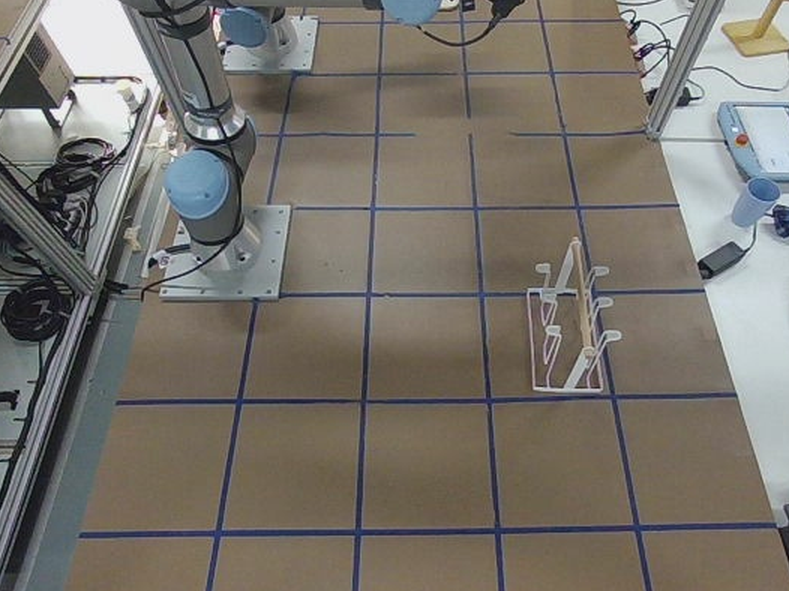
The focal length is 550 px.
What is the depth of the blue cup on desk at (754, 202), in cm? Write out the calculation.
Edges: (738, 225), (769, 179)
Physical span ≈ 12.8 cm
Span in the image = √((769 - 738)² + (225 - 179)²) = 55 px
Distance = focal length × physical span / span in the image = 550 × 12.8 / 55 = 128.0 cm
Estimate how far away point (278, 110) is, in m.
1.467
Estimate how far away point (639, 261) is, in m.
1.221
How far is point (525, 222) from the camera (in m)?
1.278
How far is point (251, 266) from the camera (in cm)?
120.0
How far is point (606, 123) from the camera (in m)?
1.444
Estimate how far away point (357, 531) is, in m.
0.947
